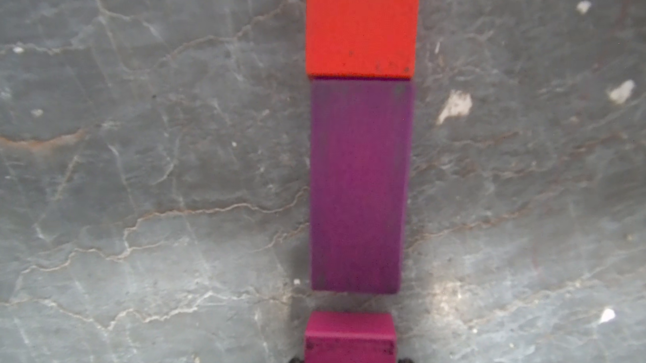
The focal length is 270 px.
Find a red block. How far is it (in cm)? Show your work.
Location: (361, 11)
Endpoints: (306, 25), (416, 28)
Size in pixels = √((416 - 306)² + (28 - 25)²) = 110 px
True size ≈ 2.9 cm
Depth = focal length × true size / size in pixels = 270 × 2.9 / 110 = 7.1 cm
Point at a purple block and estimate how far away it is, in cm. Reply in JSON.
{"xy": [361, 111], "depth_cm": 7.4}
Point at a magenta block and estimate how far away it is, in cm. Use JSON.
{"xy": [350, 349], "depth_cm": 8.7}
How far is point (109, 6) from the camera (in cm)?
8.5
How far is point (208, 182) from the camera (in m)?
0.094
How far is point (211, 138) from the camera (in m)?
0.091
